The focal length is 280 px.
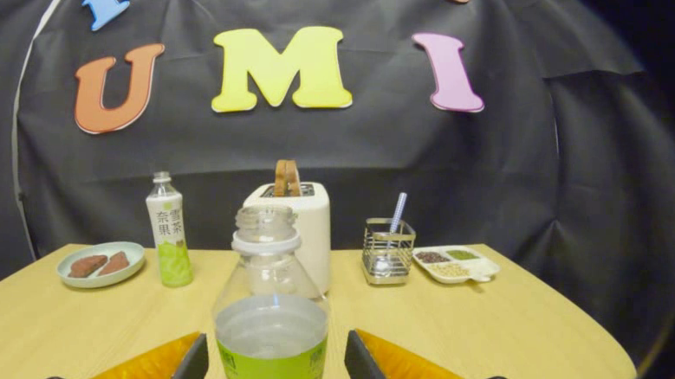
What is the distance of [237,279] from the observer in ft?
0.415

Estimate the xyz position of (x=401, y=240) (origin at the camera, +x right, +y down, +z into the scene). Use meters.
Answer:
(0.105, 0.089, 0.434)

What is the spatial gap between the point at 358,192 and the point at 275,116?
0.282 m

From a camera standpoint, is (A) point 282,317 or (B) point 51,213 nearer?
(A) point 282,317

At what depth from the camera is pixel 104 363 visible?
16.6 centimetres

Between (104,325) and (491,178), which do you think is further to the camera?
(491,178)

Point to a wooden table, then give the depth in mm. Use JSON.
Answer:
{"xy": [499, 324], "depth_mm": 314}

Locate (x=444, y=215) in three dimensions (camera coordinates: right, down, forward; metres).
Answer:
(0.286, 0.067, 0.704)

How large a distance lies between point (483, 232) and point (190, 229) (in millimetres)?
801

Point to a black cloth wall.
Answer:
[541,161]

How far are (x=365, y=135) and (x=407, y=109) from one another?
142 millimetres

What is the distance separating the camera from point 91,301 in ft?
0.935

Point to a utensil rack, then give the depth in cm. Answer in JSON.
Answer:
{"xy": [388, 250], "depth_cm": 45.3}

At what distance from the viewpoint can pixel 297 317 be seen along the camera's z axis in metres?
0.119

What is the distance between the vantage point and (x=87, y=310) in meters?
0.258

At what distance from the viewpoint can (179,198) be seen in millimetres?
389

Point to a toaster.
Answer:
(303, 223)

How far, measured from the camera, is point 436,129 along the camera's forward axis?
677 mm

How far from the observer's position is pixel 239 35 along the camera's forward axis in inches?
23.77

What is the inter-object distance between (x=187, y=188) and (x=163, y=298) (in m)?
0.341

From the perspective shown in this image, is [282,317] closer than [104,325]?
Yes
